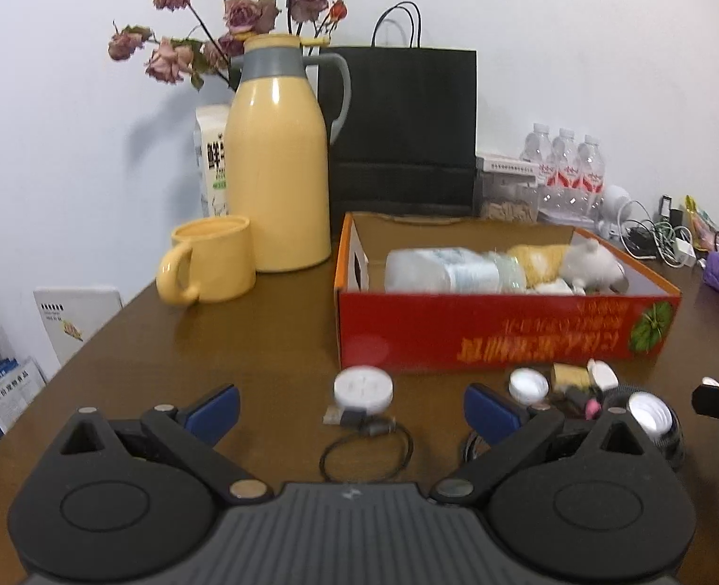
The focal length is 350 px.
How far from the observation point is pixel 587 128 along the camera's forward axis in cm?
57.3

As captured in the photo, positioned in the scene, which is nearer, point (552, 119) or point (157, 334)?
point (157, 334)

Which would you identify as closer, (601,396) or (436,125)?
(601,396)

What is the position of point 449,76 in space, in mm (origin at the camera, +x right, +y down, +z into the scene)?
(141, -337, 463)

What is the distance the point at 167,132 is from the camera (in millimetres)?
607

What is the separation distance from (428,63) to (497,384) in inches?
18.83

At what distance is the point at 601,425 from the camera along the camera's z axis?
0.076m

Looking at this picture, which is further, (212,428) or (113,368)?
(113,368)

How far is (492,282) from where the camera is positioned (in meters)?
0.271

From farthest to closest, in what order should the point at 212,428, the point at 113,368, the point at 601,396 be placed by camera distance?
the point at 113,368 → the point at 601,396 → the point at 212,428

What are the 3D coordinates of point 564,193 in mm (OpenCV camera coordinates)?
(404, -195, 589)

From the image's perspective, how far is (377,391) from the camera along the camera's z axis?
228 millimetres

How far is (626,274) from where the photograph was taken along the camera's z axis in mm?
319

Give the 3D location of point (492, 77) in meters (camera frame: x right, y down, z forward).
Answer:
(0.258, -0.414, 0.551)

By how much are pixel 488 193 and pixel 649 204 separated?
20.16 inches

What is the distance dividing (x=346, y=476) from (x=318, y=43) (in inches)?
18.53

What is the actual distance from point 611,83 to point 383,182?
58.9cm

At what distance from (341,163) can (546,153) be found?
0.404 metres

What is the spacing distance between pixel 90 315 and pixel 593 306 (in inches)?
43.31

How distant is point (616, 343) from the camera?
24.8 centimetres

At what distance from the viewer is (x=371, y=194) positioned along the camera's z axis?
1.812 ft

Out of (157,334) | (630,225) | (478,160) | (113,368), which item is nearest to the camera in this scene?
(113,368)

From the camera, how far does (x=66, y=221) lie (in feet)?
2.242
